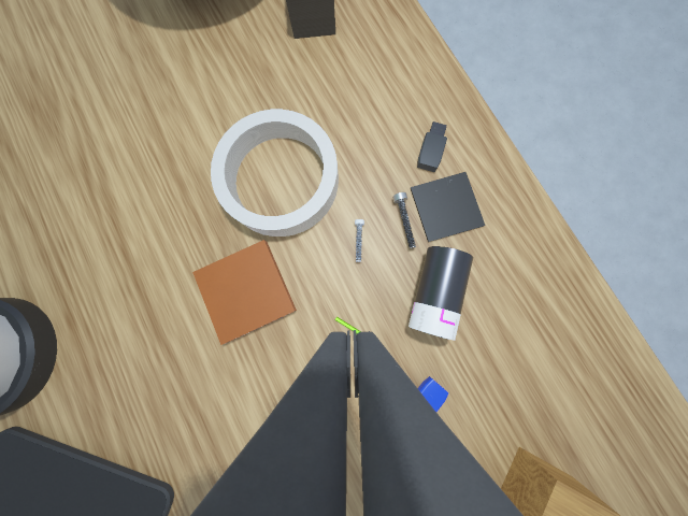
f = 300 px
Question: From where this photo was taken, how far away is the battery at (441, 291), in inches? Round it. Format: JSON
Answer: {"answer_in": 8}

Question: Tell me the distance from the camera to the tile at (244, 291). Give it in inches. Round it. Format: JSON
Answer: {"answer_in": 9}

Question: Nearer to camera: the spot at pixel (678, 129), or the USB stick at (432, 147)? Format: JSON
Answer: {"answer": "USB stick at (432, 147)"}

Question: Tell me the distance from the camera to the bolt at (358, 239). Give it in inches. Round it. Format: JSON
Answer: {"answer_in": 9}

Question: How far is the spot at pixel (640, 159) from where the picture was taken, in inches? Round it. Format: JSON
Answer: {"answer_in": 42}

